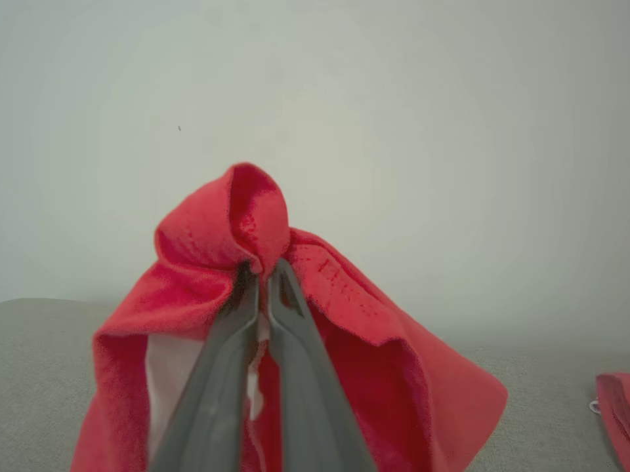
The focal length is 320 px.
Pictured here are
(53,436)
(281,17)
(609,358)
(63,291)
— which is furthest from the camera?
(63,291)

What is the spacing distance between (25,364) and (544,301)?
708 mm

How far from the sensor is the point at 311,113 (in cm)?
45.9

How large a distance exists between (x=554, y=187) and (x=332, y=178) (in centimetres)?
27.4

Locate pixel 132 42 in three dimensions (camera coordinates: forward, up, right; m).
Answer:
(0.478, 0.297, -0.279)

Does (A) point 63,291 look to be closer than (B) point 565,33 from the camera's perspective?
No

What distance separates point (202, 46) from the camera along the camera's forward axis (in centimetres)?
45.9

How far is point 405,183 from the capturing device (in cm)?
46.4

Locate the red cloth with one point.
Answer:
[249,223]

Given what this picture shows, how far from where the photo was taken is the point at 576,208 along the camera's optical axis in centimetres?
43.2

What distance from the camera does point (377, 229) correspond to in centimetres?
49.2

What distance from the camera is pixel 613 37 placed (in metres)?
0.373

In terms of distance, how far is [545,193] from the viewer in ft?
1.423

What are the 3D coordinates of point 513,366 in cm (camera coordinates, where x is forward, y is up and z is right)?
(32.9, -12.9, 19.5)

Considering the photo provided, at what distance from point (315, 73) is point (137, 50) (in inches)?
11.14

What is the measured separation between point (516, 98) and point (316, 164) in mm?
247

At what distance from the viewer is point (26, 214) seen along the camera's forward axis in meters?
0.642

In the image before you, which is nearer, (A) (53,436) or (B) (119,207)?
(A) (53,436)
